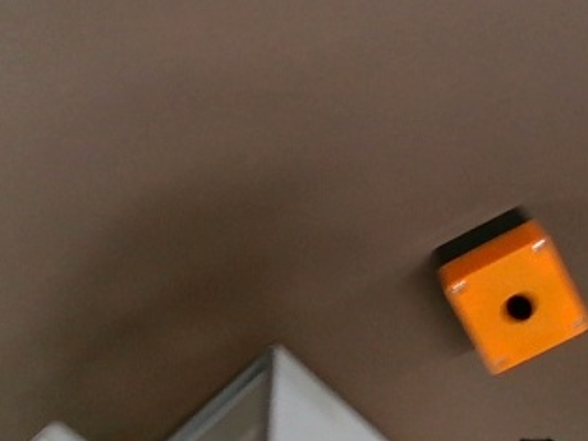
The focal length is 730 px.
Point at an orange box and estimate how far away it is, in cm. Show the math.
Pixel: (513, 299)
Opposite edges: (479, 228), (541, 352)
Size in pixels = sqrt((541 - 479)^2 + (352 - 228)^2) = 139 px
True size: about 9.7 cm
Distance from the camera = focal length * true size / size in pixels = 730 * 9.7 / 139 = 50.9 cm
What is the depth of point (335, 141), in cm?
51.2
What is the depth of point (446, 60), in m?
0.497
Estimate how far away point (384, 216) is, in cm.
53.0
